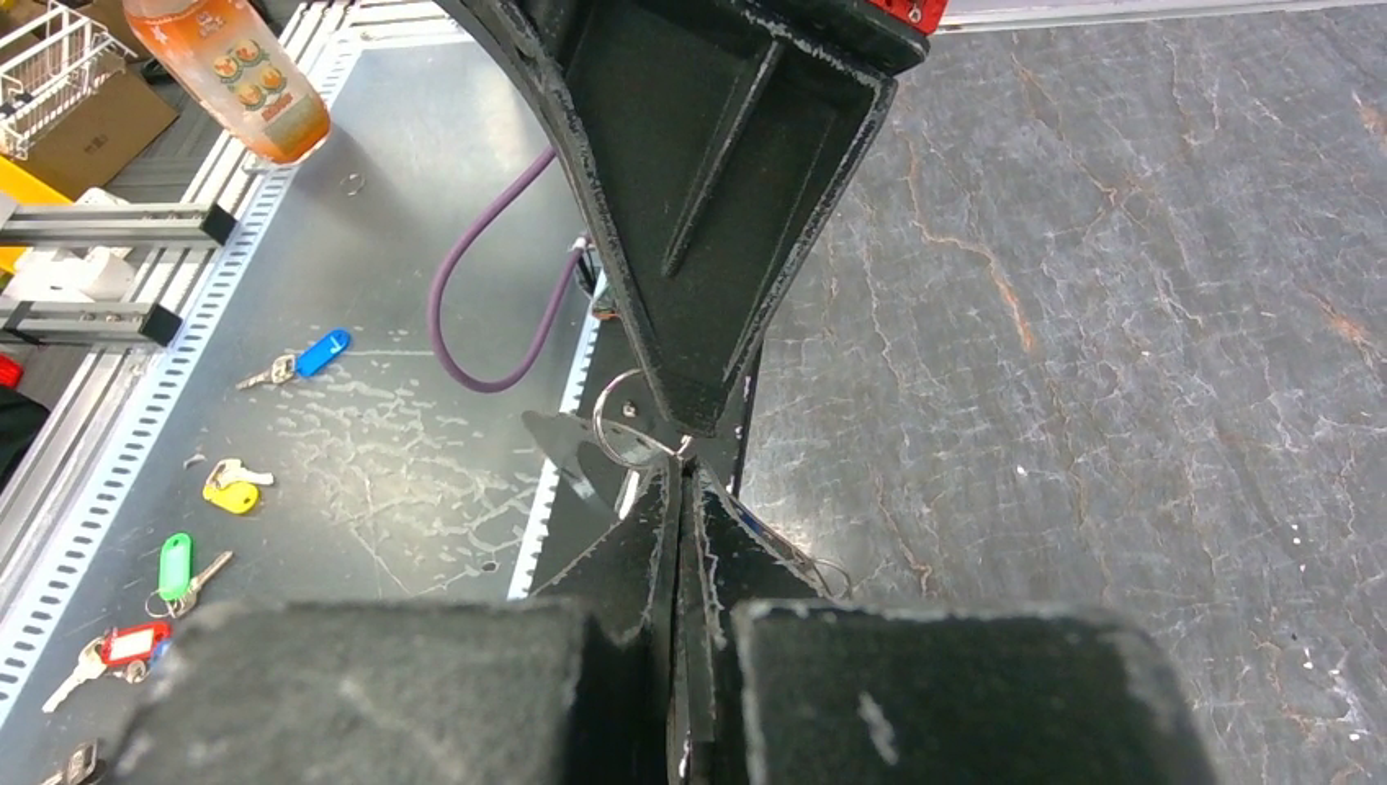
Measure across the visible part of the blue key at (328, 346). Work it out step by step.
Real size ≈ 4.8 cm
Opposite edges: (297, 373), (346, 332)
Apparent size = √((346 − 297)² + (373 − 332)²) = 64 px
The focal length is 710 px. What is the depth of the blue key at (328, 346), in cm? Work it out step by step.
Depth = focal length × real size / apparent size = 710 × 4.8 / 64 = 53.2 cm
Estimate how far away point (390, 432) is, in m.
0.505
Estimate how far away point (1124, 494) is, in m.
0.385
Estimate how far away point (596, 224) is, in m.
0.138
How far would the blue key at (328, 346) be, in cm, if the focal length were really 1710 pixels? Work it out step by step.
Depth = focal length × real size / apparent size = 1710 × 4.8 / 64 = 128.2 cm
